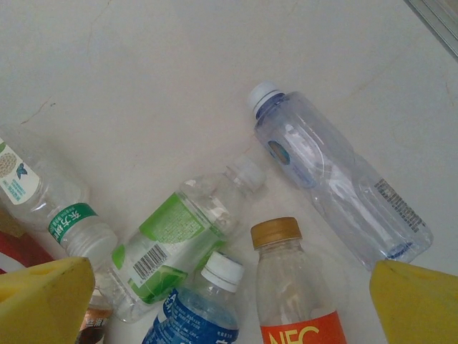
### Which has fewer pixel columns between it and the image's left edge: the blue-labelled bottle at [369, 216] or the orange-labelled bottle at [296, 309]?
The orange-labelled bottle

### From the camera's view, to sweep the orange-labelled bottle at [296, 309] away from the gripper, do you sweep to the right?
Yes

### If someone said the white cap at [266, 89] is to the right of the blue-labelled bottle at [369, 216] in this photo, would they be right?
No

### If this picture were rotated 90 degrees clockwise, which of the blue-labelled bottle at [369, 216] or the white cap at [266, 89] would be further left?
The blue-labelled bottle

